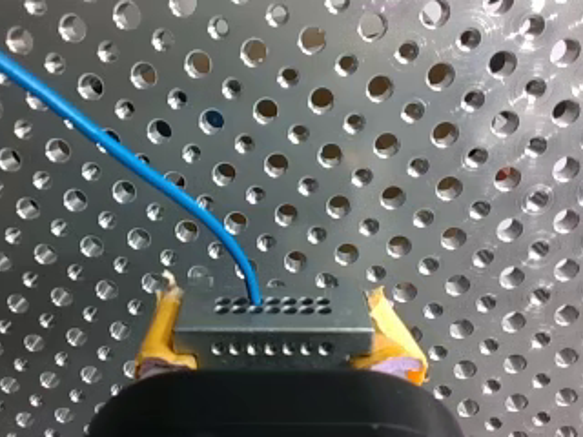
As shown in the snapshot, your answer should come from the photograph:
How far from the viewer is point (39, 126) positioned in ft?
0.66

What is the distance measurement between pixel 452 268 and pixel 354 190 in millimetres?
50

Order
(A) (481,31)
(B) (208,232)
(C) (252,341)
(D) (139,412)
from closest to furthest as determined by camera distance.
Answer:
(D) (139,412), (C) (252,341), (A) (481,31), (B) (208,232)

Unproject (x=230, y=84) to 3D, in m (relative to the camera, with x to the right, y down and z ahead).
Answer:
(-0.022, -0.048, 0.198)

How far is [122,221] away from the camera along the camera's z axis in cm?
21.3

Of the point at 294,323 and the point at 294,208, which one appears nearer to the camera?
the point at 294,323

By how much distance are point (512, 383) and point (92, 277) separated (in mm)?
181

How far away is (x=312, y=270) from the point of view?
21.8cm

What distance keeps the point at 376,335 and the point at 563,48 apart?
130 mm

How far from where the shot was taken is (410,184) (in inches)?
8.06

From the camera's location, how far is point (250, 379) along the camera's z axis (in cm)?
8.1

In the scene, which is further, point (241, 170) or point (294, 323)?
point (241, 170)

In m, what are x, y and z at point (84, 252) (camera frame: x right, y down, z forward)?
(-0.084, 0.014, 0.219)

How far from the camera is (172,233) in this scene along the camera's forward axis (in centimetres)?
21.5

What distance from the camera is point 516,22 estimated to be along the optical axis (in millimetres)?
185

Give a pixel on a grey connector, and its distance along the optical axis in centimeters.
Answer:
(274, 335), 10.9 centimeters

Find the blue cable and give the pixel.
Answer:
(106, 139)

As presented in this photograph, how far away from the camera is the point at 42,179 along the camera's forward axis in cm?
21.1

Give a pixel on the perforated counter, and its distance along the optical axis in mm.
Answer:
[465, 182], 204 mm

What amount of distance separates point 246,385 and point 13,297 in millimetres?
185
